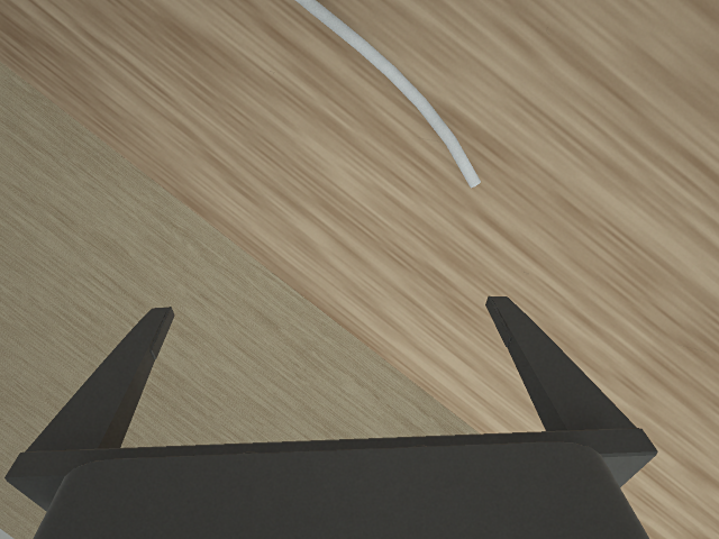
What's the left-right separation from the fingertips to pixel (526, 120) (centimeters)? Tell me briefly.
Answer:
Estimate: 10.9 centimetres to the right.
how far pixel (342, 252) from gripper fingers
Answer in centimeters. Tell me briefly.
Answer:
Roughly 13.6 centimetres.
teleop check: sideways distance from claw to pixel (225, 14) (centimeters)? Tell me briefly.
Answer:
5.9 centimetres to the left to line up with pixel (225, 14).
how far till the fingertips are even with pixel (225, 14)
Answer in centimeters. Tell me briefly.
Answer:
17.9 centimetres forward.
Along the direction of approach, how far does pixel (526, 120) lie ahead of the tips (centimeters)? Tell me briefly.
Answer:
11.2 centimetres from the fingertips.
